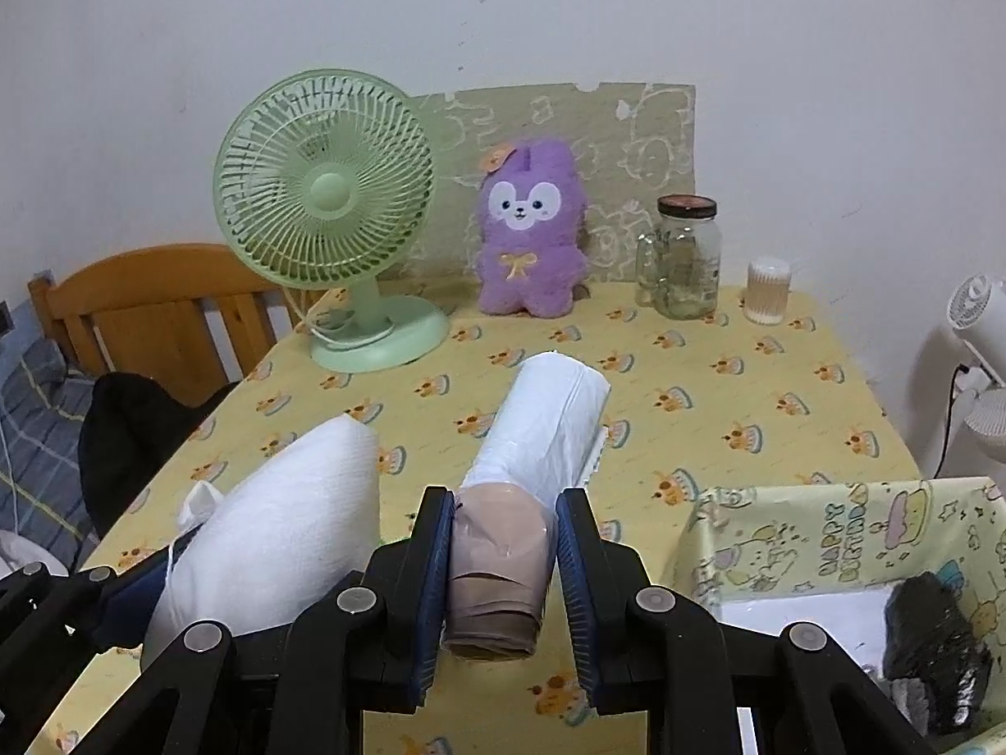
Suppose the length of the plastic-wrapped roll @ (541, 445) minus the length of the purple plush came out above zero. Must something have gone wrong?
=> yes
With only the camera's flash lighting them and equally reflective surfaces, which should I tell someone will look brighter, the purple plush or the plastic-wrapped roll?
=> the plastic-wrapped roll
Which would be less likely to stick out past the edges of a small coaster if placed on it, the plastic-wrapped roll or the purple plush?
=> the plastic-wrapped roll
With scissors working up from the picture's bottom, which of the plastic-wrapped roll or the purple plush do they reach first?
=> the plastic-wrapped roll
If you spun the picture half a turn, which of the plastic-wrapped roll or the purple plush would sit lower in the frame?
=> the purple plush
